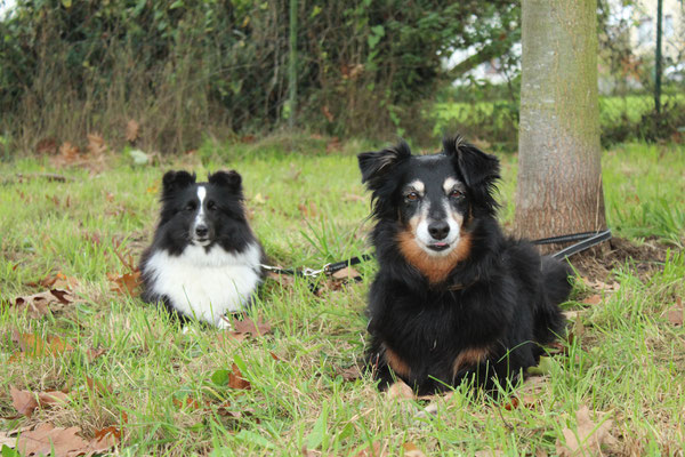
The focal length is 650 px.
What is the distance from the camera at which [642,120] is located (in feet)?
27.5

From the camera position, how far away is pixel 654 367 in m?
2.55

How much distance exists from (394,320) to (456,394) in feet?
1.54

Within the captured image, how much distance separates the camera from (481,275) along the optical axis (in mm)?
2820

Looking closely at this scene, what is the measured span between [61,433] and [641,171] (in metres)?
5.79

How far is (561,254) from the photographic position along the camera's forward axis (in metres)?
3.86

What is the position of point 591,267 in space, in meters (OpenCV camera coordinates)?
(1.55, 0.24, 4.00)

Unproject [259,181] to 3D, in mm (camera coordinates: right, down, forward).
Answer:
(-852, -488, 6645)

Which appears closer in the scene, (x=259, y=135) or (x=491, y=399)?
(x=491, y=399)

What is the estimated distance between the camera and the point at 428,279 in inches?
112

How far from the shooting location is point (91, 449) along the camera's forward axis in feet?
7.57

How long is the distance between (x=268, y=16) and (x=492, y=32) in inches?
117

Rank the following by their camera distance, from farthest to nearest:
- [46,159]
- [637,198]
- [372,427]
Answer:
[46,159] > [637,198] > [372,427]

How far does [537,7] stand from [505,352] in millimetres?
2175

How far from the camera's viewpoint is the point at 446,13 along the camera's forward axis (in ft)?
27.5

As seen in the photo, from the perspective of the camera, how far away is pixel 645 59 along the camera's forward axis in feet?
27.1

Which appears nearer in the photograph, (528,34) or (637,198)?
(528,34)

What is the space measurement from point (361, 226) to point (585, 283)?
1.63 m

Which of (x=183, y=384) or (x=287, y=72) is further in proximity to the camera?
(x=287, y=72)

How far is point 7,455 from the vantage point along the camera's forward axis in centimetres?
216

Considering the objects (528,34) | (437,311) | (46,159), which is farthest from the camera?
(46,159)

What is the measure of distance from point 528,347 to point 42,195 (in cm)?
475

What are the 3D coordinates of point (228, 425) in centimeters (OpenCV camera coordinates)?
(-44, 76, 249)
